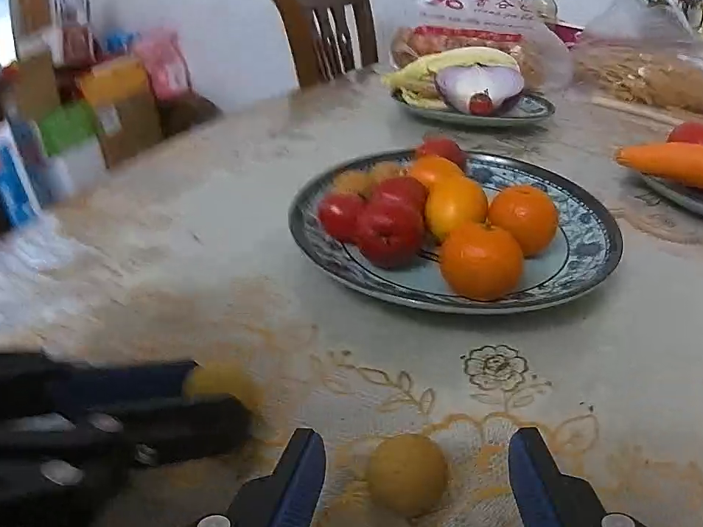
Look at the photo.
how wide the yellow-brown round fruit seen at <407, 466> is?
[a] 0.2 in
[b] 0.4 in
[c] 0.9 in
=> [c] 0.9 in
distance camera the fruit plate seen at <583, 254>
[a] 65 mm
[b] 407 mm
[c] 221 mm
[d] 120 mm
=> [c] 221 mm
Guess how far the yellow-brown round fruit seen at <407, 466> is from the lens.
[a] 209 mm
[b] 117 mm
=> [b] 117 mm
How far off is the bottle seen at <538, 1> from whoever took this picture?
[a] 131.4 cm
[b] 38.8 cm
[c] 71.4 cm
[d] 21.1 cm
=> [c] 71.4 cm
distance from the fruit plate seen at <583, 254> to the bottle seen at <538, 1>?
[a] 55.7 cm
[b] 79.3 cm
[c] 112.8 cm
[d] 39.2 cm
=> [b] 79.3 cm
